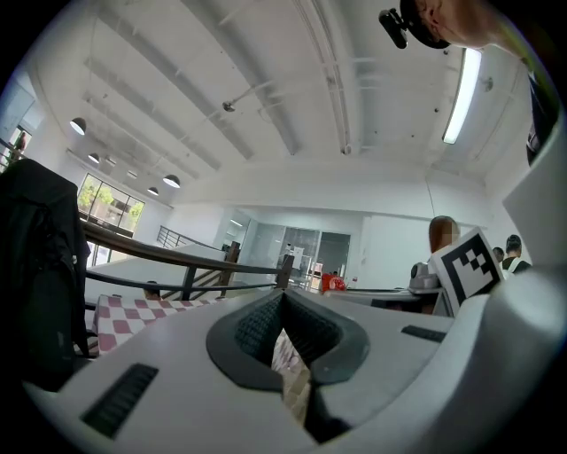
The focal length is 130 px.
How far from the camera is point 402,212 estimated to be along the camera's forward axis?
1541mm

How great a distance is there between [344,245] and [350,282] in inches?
49.15

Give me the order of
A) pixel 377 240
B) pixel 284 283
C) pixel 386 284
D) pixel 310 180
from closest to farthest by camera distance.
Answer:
1. pixel 386 284
2. pixel 377 240
3. pixel 284 283
4. pixel 310 180

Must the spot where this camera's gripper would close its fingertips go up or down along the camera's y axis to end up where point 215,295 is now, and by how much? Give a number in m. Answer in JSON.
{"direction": "down", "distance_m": 1.444}

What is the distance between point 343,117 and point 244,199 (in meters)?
2.540

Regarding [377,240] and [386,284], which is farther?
[377,240]

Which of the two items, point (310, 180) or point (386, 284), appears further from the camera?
point (310, 180)

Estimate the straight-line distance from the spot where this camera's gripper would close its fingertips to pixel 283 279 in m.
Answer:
1.998

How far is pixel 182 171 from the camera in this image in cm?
406.4

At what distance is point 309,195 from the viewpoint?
91.14 inches

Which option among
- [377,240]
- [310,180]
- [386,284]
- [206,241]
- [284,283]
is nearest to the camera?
[386,284]

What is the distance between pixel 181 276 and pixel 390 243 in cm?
327.8

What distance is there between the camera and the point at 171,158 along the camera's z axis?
350.9 cm

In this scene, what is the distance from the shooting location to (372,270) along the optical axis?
5.084 ft

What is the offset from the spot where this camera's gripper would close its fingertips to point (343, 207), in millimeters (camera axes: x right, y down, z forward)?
(947, -348, 1864)

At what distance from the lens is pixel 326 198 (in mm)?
2156

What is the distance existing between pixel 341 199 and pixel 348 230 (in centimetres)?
181.8

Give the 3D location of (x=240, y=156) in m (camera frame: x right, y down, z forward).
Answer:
(-1.178, -1.954, 3.421)

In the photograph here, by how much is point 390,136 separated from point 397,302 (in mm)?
2849

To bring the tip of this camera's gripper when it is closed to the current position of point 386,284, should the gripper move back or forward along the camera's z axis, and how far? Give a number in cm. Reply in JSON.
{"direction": "forward", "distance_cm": 131.2}

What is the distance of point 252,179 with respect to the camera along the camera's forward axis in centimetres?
318.7

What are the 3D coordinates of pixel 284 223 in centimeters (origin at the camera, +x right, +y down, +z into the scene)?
(7.9, -6.2, 433.9)

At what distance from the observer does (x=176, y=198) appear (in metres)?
4.909

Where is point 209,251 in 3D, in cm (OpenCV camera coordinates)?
(-142.5, 50.2, 239.9)

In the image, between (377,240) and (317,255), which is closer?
(377,240)

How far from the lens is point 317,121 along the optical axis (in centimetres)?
198.4

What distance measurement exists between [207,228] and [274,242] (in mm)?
2104
